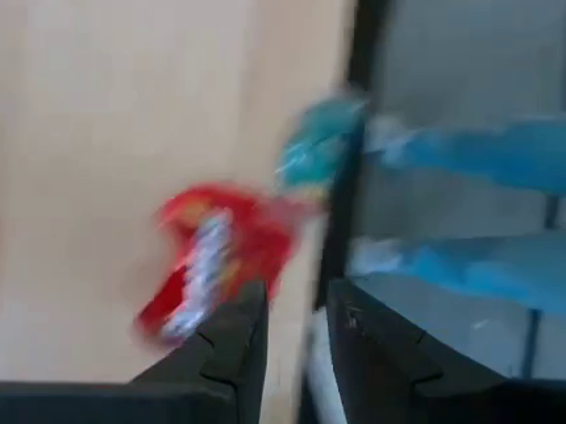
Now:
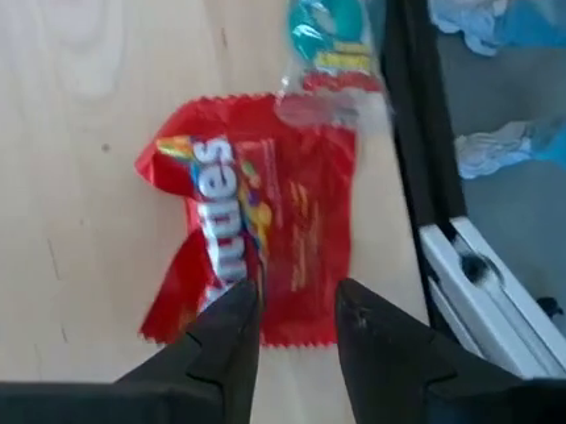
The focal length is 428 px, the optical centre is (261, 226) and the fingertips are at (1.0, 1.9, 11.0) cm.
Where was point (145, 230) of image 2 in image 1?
[146, 261]
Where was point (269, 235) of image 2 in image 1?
[226, 289]
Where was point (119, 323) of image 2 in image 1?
[112, 312]
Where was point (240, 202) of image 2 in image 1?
[217, 264]
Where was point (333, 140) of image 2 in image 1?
[283, 238]
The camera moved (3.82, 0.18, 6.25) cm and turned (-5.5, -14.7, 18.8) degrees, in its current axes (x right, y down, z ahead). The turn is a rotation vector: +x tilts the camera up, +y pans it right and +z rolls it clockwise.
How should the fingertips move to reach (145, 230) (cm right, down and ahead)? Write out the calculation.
Same point in image 1: (146, 261)
Lens distortion: small
Corrected for the turn = (146, 261) rotated by (5.5, 14.7, -18.8) degrees = (267, 236)
Parallax in x = 267 - 145 = 122 px
Pixels from centre = 267 - 261 = 6 px
Depth = (focal length · move right - pixels from centre · move ahead) / parallax = (428 · 3.82 - 6 · 6.25) / 122 = (1634.96 - 37.5) / 122 = 1597.46 / 122 = 13.1 cm
Right of the camera = (x - centre x) · depth / focal length = (145 - 261) · 13.1 / 428 = -3.6 cm
Down from the camera = (y - centre y) · depth / focal length = (230 - 226) · 13.1 / 428 = 0.1 cm
Offset = (right, down, depth) - fingertips = (-3.6, 0.1, 13.1) - (1.0, 1.9, 11.0) = (-4.6, -1.8, 2.1) cm
Between the fingers? no
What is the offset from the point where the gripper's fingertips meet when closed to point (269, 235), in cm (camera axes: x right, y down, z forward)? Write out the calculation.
Same point in image 1: (226, 289)
Lens distortion: small
Corrected for the turn = (226, 289) rotated by (5.5, 14.7, -18.8) degrees = (350, 239)
Parallax in x = 350 - 269 = 81 px
Pixels from centre = 350 - 261 = 89 px
Depth = (focal length · move right - pixels from centre · move ahead) / parallax = (428 · 3.82 - 89 · 6.25) / 81 = (1634.96 - 556.25) / 81 = 1078.71 / 81 = 13.3 cm
Right of the camera = (x - centre x) · depth / focal length = (269 - 261) · 13.3 / 428 = 0.2 cm
Down from the camera = (y - centre y) · depth / focal length = (235 - 226) · 13.3 / 428 = 0.3 cm
Offset = (right, down, depth) - fingertips = (0.2, 0.3, 13.3) - (1.0, 1.9, 11.0) = (-0.8, -1.6, 2.3) cm
Between the fingers? no
